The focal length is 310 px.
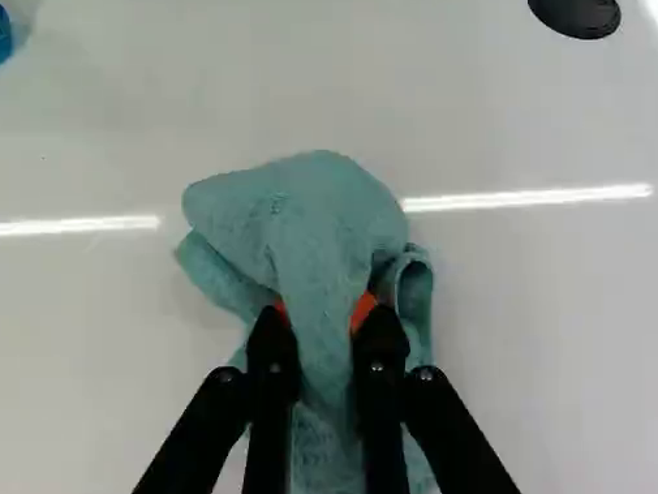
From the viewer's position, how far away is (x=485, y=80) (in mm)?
261

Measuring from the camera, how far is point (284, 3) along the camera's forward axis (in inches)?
11.05

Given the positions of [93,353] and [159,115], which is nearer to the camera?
[93,353]

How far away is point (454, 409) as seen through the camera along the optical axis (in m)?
0.110

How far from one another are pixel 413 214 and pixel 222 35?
229mm

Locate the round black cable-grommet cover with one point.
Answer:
[575, 5]

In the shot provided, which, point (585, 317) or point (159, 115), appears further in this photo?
point (159, 115)

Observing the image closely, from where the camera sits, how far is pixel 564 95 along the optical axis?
0.258 m

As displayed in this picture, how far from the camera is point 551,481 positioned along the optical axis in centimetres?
18.1

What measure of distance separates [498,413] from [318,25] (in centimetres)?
33.0

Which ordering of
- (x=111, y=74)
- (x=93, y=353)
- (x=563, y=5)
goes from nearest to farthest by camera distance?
1. (x=93, y=353)
2. (x=111, y=74)
3. (x=563, y=5)

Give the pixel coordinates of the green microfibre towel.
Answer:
(319, 213)

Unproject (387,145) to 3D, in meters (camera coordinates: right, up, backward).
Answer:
(0.045, 0.079, -0.242)

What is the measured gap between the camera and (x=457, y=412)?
0.110 m

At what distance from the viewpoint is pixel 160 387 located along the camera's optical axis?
190mm

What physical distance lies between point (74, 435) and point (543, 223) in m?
0.337

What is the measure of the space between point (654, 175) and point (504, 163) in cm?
11.8

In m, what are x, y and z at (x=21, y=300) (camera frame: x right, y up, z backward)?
(-0.209, -0.036, -0.204)

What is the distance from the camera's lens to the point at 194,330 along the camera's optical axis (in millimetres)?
201
